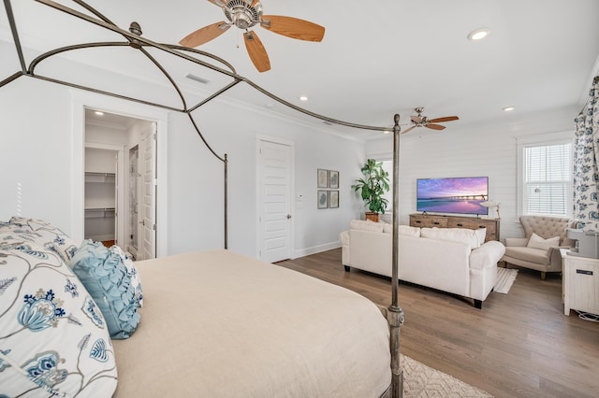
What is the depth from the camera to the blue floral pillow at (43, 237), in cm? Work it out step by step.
Edges: (0, 229), (77, 246)
Physical size across the view ≈ 41.3 cm
Size in pixels = sqrt((77 - 0)^2 + (246 - 229)^2) = 79 px
Focal length ≈ 250 px
Distance = focal length * physical size / size in pixels = 250 * 41.3 / 79 = 130.7 cm
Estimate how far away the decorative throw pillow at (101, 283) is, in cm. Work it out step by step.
Edges: (84, 240), (136, 328)
Physical size across the view ≈ 40.3 cm
Size in pixels = sqrt((136 - 84)^2 + (328 - 240)^2) = 102 px
Distance = focal length * physical size / size in pixels = 250 * 40.3 / 102 = 98.8 cm
